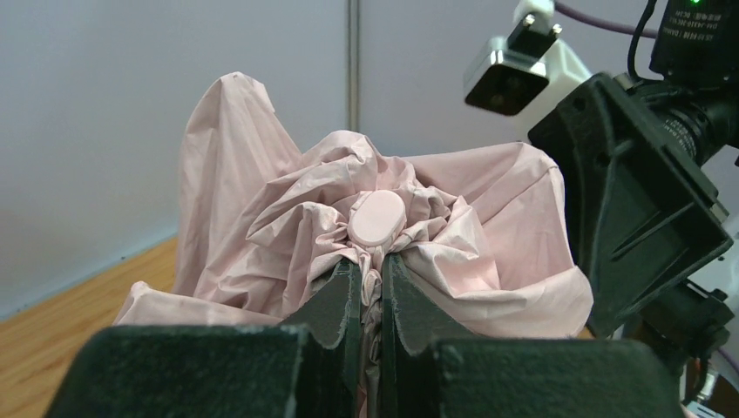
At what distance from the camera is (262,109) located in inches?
7.52

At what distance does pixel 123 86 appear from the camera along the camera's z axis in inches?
22.58

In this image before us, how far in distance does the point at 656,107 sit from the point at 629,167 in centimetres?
6.1

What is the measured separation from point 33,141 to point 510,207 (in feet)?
2.093

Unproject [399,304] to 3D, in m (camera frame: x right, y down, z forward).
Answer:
(0.006, 0.022, 0.091)

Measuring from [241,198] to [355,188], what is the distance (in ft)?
0.218

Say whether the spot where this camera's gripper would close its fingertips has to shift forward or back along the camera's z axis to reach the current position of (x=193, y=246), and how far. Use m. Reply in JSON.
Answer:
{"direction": "forward", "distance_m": 0.043}

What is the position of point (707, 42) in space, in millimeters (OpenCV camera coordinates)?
(181, -93, 204)

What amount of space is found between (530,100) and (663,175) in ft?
0.297

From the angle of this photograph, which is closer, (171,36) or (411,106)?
(171,36)

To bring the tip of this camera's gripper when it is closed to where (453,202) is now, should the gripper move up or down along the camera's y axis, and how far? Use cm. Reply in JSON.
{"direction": "up", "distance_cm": 2.2}

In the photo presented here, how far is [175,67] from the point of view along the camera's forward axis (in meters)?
0.625

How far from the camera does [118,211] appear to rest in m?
0.630

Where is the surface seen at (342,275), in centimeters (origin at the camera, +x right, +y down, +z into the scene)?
(-1.0, 1.9, 11.2)

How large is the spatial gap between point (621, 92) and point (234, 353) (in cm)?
21.2

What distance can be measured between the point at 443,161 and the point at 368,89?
844 millimetres

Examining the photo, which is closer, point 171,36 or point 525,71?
point 525,71

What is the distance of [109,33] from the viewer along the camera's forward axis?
53.6 centimetres

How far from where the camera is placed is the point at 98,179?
0.591m

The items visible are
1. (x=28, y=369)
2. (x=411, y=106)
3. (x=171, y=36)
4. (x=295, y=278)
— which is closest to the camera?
(x=295, y=278)

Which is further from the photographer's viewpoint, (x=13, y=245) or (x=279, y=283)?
(x=13, y=245)

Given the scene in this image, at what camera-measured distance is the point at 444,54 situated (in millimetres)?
810

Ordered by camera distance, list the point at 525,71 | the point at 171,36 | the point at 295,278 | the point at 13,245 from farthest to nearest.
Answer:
the point at 171,36 > the point at 13,245 > the point at 525,71 > the point at 295,278

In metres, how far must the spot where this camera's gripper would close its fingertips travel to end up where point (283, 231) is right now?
0.037

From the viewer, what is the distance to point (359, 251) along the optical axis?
0.417ft

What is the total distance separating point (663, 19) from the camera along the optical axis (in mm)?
227

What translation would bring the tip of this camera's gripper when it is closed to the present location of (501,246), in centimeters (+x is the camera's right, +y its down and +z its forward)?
(5.5, -0.3, 1.2)
